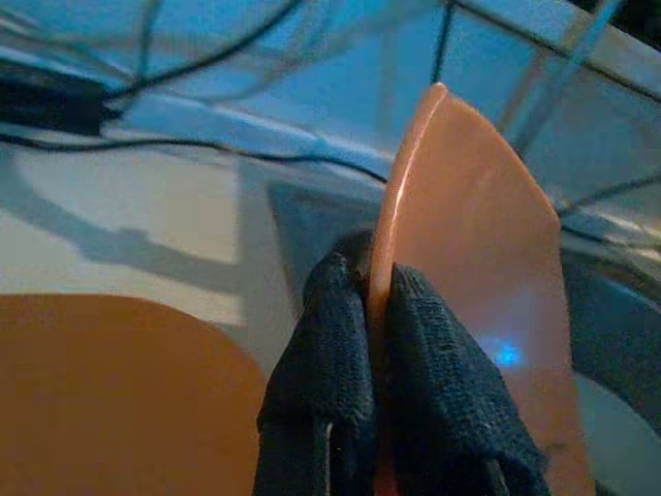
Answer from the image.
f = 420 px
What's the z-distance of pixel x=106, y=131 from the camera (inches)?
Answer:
13.7 in
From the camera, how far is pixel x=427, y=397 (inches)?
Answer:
2.4 in
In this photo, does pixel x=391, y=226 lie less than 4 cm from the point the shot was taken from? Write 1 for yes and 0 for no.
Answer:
0
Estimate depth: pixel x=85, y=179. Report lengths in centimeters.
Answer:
28.9 cm
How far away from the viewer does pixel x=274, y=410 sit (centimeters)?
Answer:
6.2 cm
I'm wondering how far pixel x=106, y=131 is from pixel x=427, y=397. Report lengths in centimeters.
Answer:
37.4 cm
